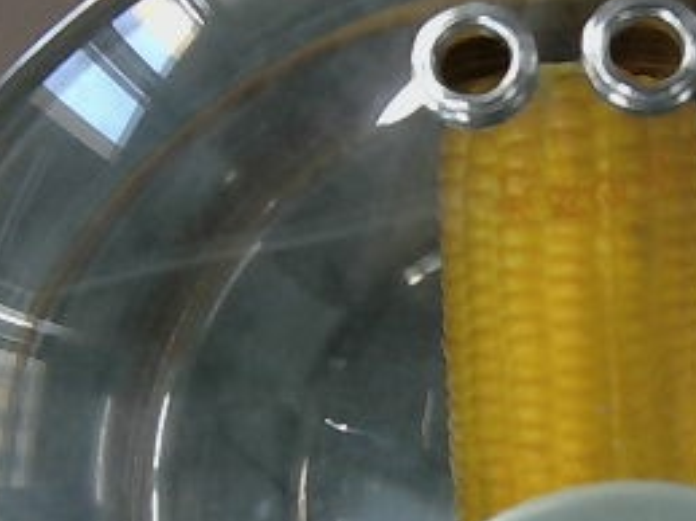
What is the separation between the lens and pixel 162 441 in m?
0.252

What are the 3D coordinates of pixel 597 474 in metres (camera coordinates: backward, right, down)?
(-0.212, 0.043, 0.037)

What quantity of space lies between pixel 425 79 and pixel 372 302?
0.254 ft

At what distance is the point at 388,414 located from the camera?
279mm

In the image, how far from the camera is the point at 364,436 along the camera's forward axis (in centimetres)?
27.9

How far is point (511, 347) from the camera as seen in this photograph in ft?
0.706

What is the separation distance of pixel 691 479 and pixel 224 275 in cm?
9.7

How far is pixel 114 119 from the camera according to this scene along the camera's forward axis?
19.5 centimetres

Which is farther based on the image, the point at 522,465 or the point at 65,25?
the point at 522,465

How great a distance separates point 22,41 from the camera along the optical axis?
32.3 cm

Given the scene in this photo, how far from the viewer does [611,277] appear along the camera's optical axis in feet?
0.692

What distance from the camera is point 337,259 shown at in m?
0.262

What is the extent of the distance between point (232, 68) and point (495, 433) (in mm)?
77

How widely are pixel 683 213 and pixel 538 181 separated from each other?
0.027m

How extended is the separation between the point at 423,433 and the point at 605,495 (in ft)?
0.440

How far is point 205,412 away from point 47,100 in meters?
0.091

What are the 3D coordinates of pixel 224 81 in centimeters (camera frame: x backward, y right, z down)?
(-19.9, -1.9, -2.7)

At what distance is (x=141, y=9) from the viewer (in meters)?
0.184

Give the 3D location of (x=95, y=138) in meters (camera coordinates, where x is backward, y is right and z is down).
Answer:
(-0.195, -0.037, -0.018)
